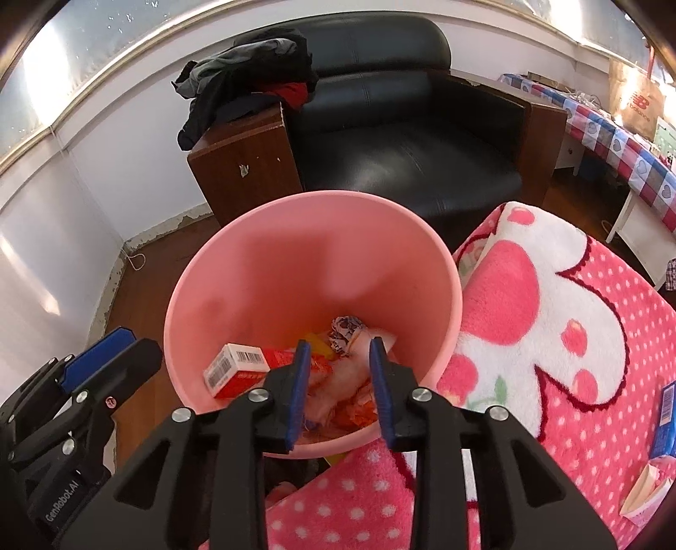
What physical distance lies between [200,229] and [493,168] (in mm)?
1291

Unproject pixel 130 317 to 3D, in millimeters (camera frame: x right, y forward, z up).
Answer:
(-966, 910, -176)

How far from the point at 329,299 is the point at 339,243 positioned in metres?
0.097

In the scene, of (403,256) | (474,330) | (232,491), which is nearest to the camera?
(232,491)

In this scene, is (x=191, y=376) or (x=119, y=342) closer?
(x=119, y=342)

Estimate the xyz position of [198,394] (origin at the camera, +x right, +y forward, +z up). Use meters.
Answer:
(-0.096, 0.146, -0.079)

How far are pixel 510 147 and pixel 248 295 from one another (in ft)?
2.247

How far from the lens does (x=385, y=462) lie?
4.58 inches

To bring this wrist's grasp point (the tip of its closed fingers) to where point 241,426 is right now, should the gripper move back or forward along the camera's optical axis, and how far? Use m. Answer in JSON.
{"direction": "back", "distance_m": 0.066}

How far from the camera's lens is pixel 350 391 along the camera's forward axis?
0.903 feet

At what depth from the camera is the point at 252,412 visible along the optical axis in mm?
70

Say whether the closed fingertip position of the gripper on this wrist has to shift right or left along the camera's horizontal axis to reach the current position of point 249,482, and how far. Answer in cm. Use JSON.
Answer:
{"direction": "left", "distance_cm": 2.2}

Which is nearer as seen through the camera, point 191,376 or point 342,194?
point 191,376

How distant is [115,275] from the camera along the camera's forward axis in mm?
1054

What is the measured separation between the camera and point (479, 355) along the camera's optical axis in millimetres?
147

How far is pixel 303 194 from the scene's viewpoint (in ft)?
0.802

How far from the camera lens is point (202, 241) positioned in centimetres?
112.5

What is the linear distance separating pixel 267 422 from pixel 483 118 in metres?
0.810

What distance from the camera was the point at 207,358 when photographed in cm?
19.7

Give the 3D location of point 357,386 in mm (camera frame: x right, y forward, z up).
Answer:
(21, 278, -122)

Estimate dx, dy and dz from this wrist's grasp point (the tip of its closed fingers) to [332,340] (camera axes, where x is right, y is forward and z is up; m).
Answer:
(-0.011, 0.231, -0.050)

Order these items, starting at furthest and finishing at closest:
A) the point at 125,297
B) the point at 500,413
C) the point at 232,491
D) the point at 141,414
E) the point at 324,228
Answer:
1. the point at 125,297
2. the point at 141,414
3. the point at 324,228
4. the point at 500,413
5. the point at 232,491

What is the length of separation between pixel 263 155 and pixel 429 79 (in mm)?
747

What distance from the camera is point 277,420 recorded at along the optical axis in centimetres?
7.2

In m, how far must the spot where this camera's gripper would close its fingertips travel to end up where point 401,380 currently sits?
0.046

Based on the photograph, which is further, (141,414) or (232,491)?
(141,414)

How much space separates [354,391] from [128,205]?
1.498m
